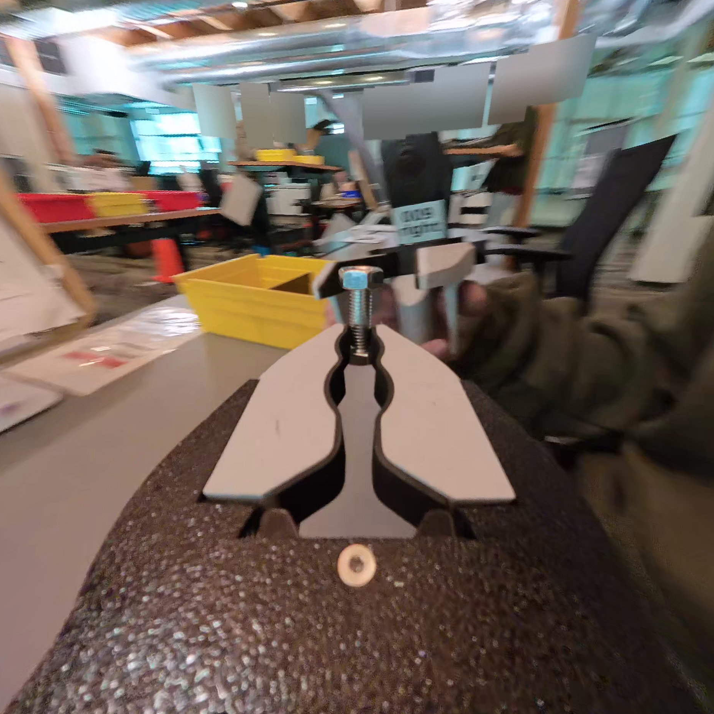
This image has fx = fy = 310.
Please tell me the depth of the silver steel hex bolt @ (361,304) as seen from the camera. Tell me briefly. It's about 0.4 ft away.
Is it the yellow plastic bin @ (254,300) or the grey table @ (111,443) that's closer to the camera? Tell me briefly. The grey table.
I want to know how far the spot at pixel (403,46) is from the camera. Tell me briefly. It's roughly 15.5 ft from the lens.
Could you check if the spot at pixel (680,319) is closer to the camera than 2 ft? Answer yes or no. Yes
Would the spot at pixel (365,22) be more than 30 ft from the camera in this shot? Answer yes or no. No
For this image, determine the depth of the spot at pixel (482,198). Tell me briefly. Maybe 11.6 ft.
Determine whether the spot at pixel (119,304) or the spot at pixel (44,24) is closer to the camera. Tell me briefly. The spot at pixel (119,304) sits closer.
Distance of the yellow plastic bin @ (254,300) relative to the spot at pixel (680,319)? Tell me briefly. About 1.6 ft apart.
